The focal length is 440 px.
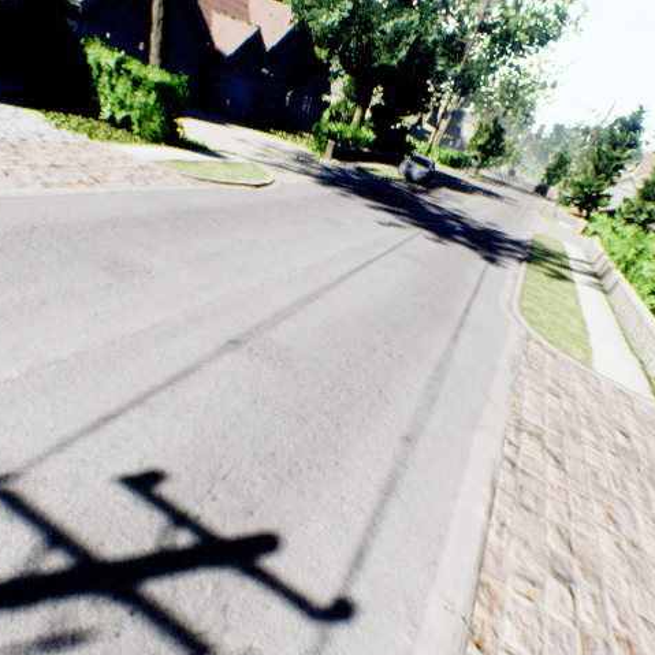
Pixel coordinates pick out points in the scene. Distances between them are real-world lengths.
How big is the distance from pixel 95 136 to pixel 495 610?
15362 millimetres

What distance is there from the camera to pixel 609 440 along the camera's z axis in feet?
22.5

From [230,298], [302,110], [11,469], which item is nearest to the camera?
[11,469]

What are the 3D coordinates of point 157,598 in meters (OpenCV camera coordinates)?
(-1.18, 1.89, 2.95)

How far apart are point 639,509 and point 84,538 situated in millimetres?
6354

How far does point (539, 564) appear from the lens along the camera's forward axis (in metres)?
4.23

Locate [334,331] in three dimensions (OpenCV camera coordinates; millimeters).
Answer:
(112, 86, 7337)

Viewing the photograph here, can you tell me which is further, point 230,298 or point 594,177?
point 594,177

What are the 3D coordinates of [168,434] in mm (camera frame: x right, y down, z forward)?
(-1567, 1062, 4279)

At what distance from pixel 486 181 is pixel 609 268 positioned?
45984mm

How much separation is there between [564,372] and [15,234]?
1012cm

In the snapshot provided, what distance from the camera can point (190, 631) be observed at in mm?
2834

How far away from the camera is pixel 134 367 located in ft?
16.4

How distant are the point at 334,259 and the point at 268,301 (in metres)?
3.55

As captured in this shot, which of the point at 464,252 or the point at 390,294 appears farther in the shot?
the point at 464,252

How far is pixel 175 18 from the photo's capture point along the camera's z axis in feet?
82.6

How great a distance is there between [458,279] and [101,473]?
11010mm

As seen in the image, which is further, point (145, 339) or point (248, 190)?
point (248, 190)

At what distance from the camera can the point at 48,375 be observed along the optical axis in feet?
14.7

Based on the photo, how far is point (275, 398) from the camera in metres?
5.29

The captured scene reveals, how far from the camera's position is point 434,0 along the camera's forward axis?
1305 inches

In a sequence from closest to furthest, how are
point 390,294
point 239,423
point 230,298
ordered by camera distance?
point 239,423, point 230,298, point 390,294

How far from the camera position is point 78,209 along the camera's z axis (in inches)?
331
